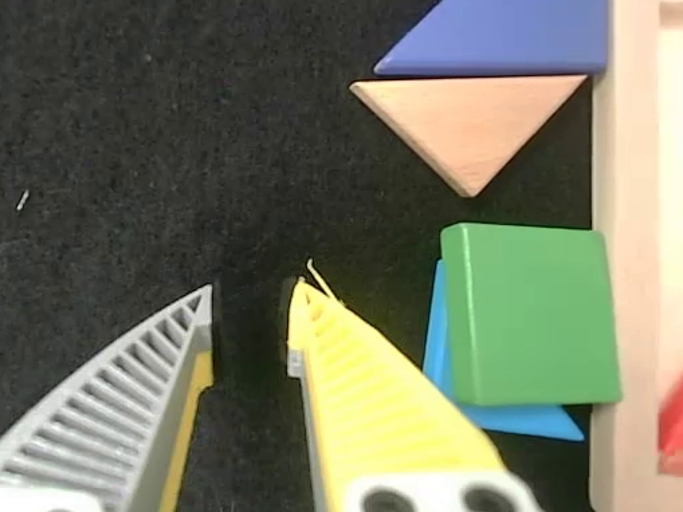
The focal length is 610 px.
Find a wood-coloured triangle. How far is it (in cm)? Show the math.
Position in the image: (468, 126)
Edge pixels: (467, 78), (470, 196)
Apparent size = sqrt((470 - 467)**2 + (196 - 78)**2) = 118 px
Actual size ~ 2.4 cm
Distance from the camera = focal length * actual size / apparent size = 610 * 2.4 / 118 = 12.4 cm
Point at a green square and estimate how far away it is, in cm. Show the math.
Position in the image: (529, 315)
Edge pixels: (523, 227), (537, 402)
Apparent size = sqrt((537 - 523)**2 + (402 - 227)**2) = 176 px
Actual size ~ 3.5 cm
Distance from the camera = focal length * actual size / apparent size = 610 * 3.5 / 176 = 12.1 cm
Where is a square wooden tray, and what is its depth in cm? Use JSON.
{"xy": [632, 235], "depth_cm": 12.8}
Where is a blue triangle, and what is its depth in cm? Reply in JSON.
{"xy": [522, 7], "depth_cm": 12.8}
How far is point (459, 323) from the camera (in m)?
0.12
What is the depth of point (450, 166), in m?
0.13
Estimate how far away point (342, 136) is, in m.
0.13
